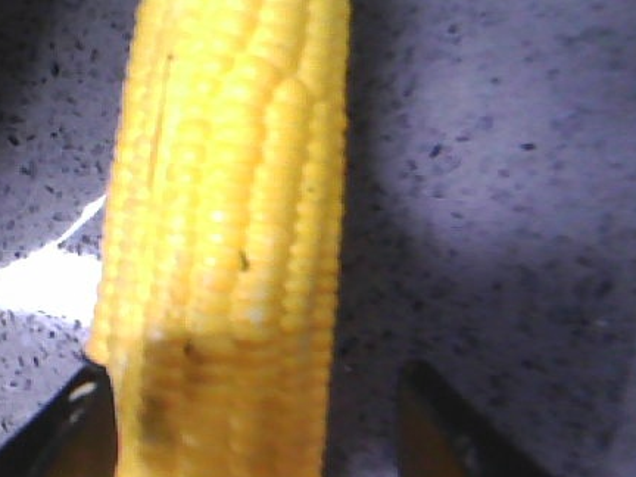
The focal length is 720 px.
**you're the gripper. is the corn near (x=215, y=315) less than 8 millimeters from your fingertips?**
no

